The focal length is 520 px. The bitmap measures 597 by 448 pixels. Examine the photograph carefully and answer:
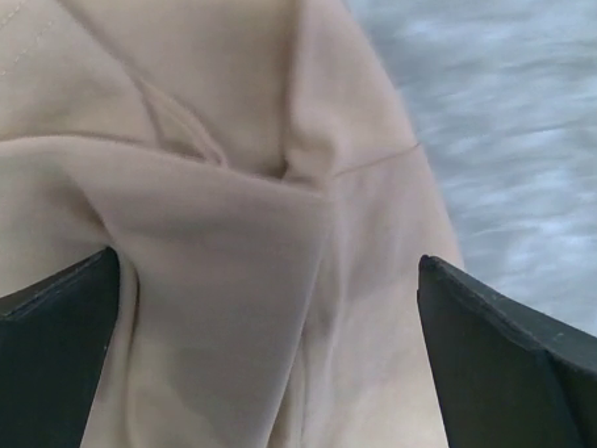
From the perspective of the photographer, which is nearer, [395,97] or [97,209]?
[97,209]

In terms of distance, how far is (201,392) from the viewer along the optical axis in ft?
0.539

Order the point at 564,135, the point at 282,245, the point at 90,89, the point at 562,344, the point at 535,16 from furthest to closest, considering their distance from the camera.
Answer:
the point at 564,135, the point at 535,16, the point at 282,245, the point at 90,89, the point at 562,344

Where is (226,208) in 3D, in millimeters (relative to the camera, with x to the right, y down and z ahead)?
(-21, -5, 151)

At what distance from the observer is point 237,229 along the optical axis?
0.155m

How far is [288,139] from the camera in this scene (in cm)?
16.3

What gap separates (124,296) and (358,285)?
7.9 centimetres

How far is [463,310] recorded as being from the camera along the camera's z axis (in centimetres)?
11.2

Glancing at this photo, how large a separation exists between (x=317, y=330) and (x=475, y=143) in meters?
0.096

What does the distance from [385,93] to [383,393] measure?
0.112 meters

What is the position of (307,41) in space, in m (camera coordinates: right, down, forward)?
(0.003, -0.056, 0.155)

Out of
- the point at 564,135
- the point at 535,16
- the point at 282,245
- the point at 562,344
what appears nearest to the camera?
the point at 562,344

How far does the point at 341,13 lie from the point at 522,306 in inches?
4.10

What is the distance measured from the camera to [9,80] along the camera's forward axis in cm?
13.0

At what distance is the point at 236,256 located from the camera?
0.516 feet

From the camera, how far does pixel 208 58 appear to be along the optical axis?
0.494 ft

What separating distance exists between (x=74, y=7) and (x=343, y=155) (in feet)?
0.293

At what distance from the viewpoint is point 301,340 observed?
17.8 cm

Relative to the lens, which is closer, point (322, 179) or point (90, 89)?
point (90, 89)

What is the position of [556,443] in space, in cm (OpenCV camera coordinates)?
(3.6, 3.1, 7.4)

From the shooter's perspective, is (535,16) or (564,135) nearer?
(535,16)

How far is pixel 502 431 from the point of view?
9.2cm

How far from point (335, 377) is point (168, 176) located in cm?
9.7
